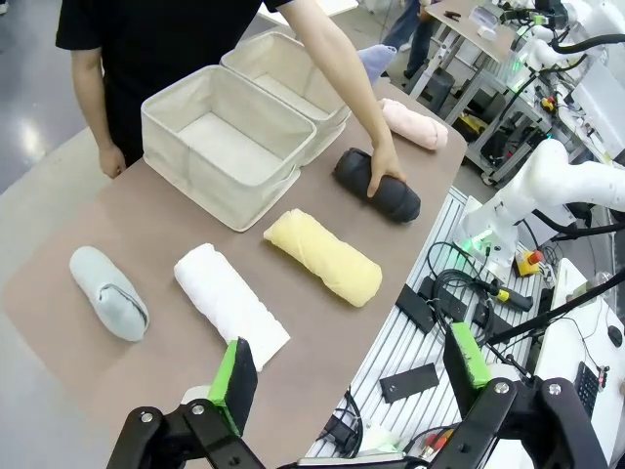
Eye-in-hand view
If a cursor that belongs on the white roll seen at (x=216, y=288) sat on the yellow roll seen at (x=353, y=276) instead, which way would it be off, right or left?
Right
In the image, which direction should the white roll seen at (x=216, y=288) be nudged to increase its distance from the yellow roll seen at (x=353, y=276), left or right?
Left
